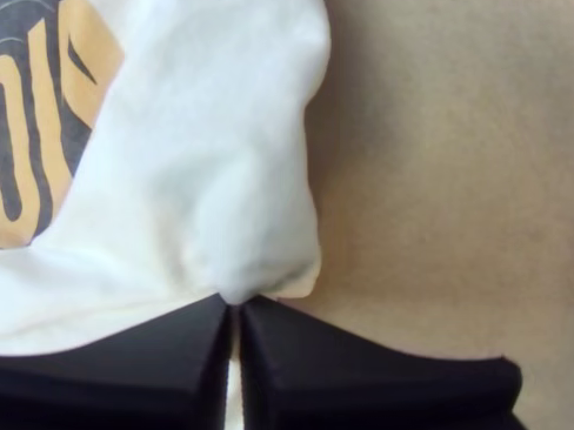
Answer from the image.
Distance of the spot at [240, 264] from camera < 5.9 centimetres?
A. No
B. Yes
A
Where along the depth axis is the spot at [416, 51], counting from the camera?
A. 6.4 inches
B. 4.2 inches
B
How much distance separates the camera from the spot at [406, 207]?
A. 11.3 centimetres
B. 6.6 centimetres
A
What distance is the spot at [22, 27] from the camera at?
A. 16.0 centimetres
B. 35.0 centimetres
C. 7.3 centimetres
A
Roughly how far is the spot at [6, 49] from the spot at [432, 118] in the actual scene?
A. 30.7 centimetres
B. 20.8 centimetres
B
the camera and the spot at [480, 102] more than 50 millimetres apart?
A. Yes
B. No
A
